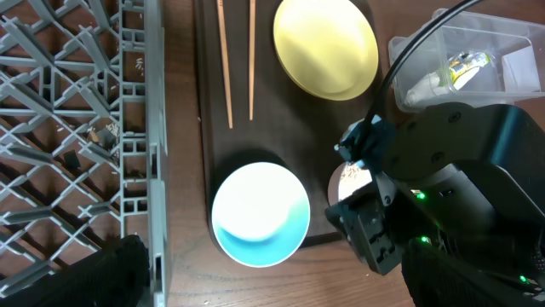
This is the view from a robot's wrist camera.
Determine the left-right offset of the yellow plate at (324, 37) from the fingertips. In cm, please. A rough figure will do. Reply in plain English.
Approximately 8 cm to the right.
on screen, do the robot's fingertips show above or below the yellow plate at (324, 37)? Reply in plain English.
The robot's fingertips appear below the yellow plate at (324, 37) in the image.
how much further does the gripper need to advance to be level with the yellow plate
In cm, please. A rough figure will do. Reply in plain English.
About 41 cm.
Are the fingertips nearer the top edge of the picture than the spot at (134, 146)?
No.
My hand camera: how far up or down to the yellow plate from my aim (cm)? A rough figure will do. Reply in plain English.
Just 5 cm up.
